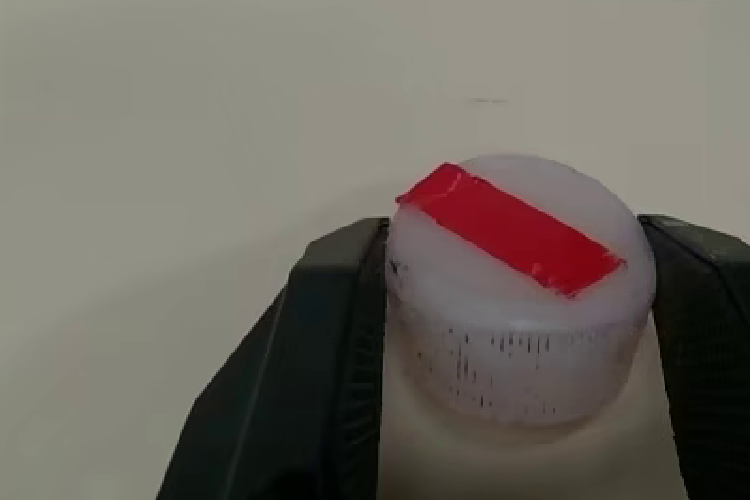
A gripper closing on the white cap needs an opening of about 1.2 inches.
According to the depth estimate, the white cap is 3.4 inches from the camera.
